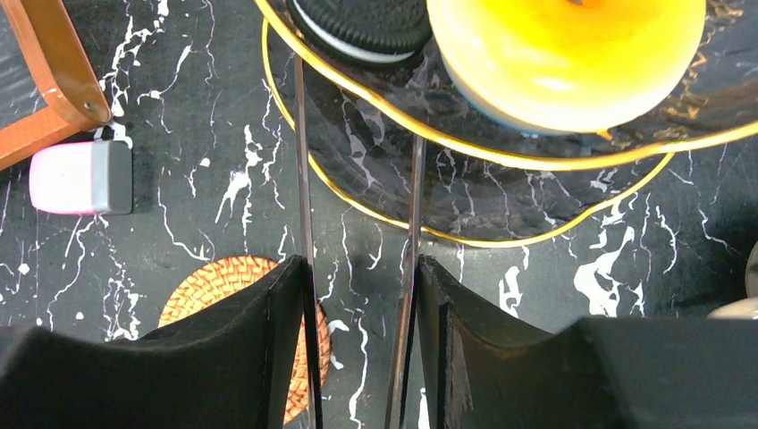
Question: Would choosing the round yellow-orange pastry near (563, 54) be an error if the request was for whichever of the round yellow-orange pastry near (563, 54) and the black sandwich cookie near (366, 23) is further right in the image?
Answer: No.

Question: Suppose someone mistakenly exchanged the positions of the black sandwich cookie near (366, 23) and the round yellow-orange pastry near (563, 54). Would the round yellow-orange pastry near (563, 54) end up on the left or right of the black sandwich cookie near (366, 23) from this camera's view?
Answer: Left.

